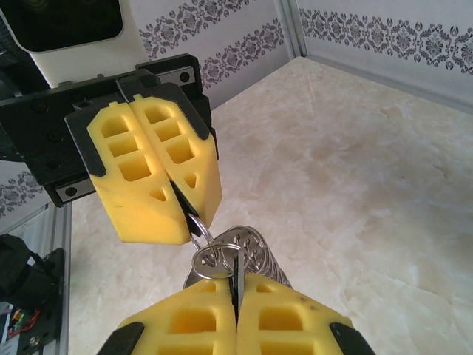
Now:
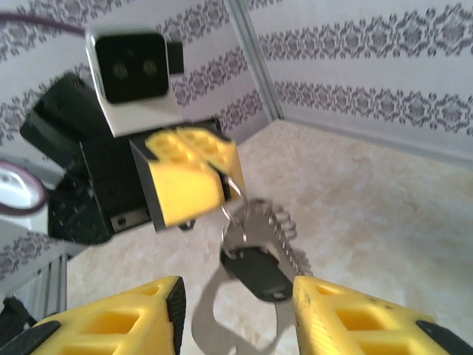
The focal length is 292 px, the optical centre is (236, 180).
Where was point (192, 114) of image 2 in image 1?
[202, 44]
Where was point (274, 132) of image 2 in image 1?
[294, 72]
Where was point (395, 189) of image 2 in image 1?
[425, 150]
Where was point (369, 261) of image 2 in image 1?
[383, 230]
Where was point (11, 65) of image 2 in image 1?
out of view
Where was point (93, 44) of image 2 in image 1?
moved
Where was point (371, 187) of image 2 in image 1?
[398, 145]
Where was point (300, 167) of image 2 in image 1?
[319, 115]
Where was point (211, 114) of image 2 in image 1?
[223, 46]
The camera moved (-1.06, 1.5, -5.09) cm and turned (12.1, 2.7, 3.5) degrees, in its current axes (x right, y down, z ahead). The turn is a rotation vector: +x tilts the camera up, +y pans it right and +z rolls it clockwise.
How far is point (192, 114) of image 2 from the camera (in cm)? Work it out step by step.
Match in image 1: (202, 44)
Lens distortion: small
With the camera's turn undone = (202, 44) rotated by (-12.1, -2.7, -3.5) degrees = (185, 115)
Parallax in x = 185 - 192 = -7 px, too small to triangulate
Depth by eye ≈ 82.0 cm
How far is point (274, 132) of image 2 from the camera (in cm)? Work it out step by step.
Match in image 1: (294, 72)
Lens distortion: small
With the camera's turn undone = (294, 72) rotated by (-12.1, -2.7, -3.5) degrees = (273, 136)
Parallax in y = 136 - 132 = 4 px, too small to triangulate
Depth by eye ≈ 83.4 cm
